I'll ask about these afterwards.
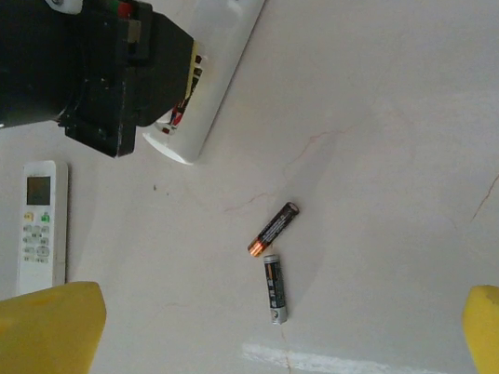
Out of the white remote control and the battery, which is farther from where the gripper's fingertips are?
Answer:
The white remote control
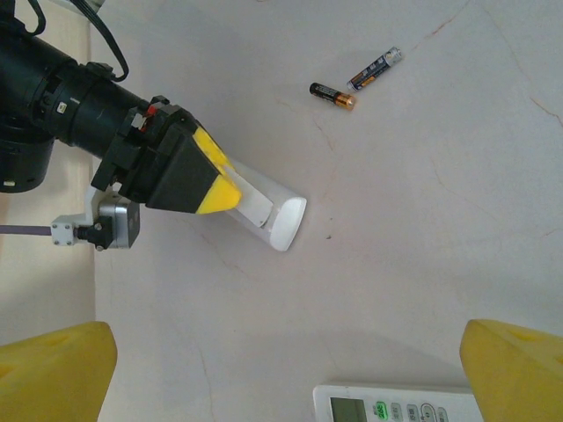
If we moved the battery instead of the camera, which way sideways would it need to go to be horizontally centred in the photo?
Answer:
Left
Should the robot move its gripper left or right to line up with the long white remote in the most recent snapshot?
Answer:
Right
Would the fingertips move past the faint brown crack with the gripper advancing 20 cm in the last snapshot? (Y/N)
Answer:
Y
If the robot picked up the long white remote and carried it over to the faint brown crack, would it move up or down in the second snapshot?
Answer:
Up
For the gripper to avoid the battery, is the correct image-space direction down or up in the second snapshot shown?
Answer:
Down
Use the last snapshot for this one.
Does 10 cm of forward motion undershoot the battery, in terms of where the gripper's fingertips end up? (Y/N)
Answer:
Y
